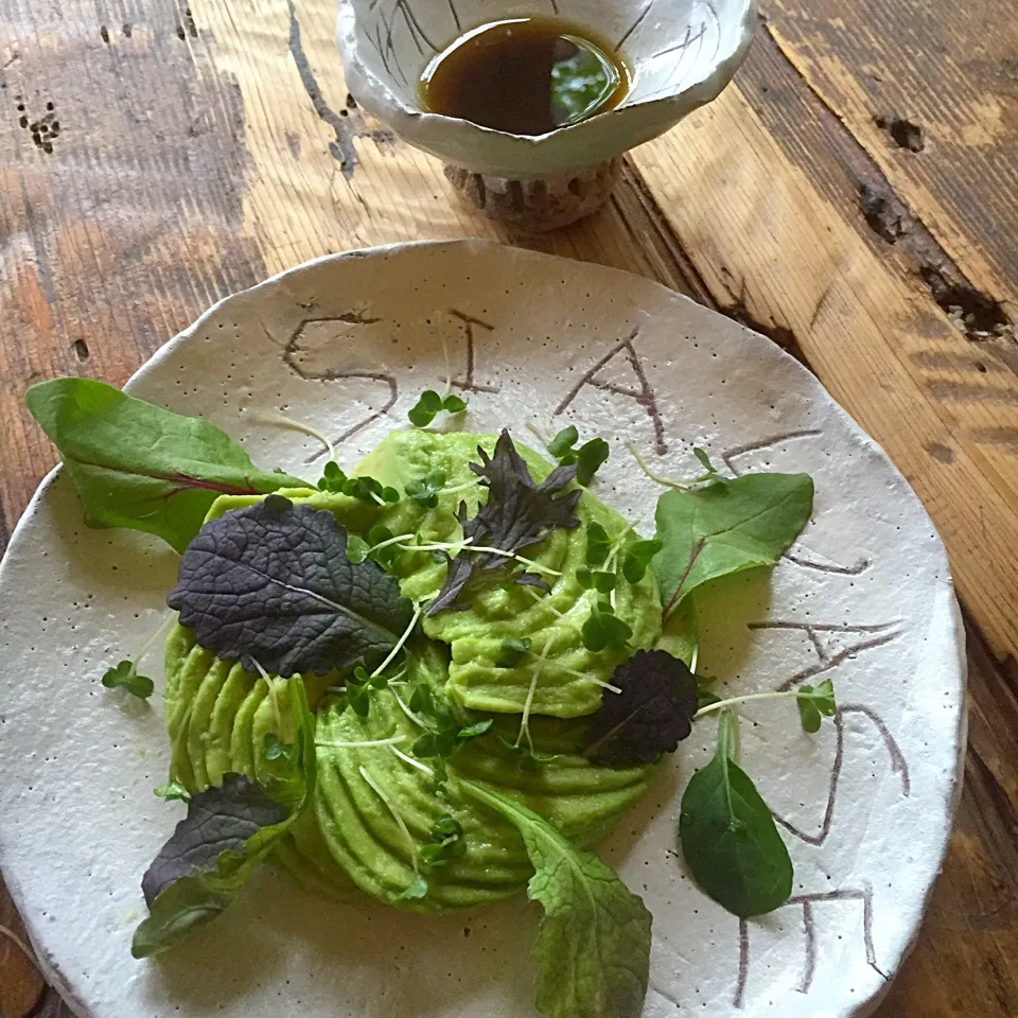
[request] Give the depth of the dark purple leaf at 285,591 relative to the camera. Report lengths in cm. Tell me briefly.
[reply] 39.0 centimetres from the camera.
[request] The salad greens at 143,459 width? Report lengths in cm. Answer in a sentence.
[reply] That'd be about 3.4 centimetres.
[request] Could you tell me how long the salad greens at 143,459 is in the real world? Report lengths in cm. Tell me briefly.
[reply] 8.0 centimetres or so.
